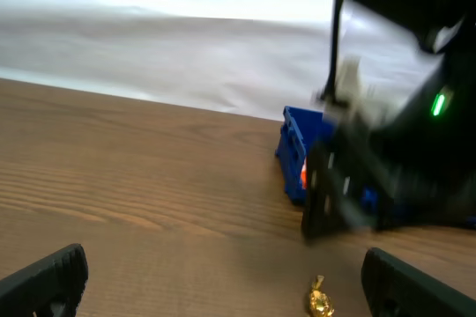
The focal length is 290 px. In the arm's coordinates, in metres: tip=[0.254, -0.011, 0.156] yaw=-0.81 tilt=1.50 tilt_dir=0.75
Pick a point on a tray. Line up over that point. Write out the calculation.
Tray: pixel (296, 144)
Where the gripper would land: below the image
Gap right in the image ~ 0.102 m
Gap up in the image ~ 0.284 m
Image right, in the arm's axes = (cos(yaw), sin(yaw)) = (cos(-0.81), sin(-0.81)) = (0.689, -0.724)
Image up, in the arm's axes = (-sin(yaw), cos(yaw)) = (0.724, 0.689)
Move = gap right * image right + gap up * image up = 0.102 * (0.689, -0.724) + 0.284 * (0.724, 0.689) = (0.276, 0.122) m
Target = tip + move = (0.254, -0.011) + (0.276, 0.122) = (0.530, 0.111) m
Length of the move = sqrt(0.276**2 + 0.122**2) = 0.302 m
Already lined up (within 0.02 m)? 0.302 >= 0.02, so no
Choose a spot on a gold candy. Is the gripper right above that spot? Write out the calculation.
Gold candy: pixel (322, 298)
Where the gripper would land: below the image
Gap right in the image ~ 0.115 m
Gap up in the image ~ 0.102 m
Image right, in the arm's axes = (cos(yaw), sin(yaw)) = (cos(-0.81), sin(-0.81)) = (0.689, -0.724)
Image up, in the arm's axes = (-sin(yaw), cos(yaw)) = (0.724, 0.689)
Move = gap right * image right + gap up * image up = 0.115 * (0.689, -0.724) + 0.102 * (0.724, 0.689) = (0.153, -0.013) m
Target = tip + move = (0.254, -0.011) + (0.153, -0.013) = (0.407, -0.024) m
Length of the move = sqrt(0.153**2 + (-0.013)**2) = 0.154 m
Lined up (within 0.02 m)? 0.154 >= 0.02, so no
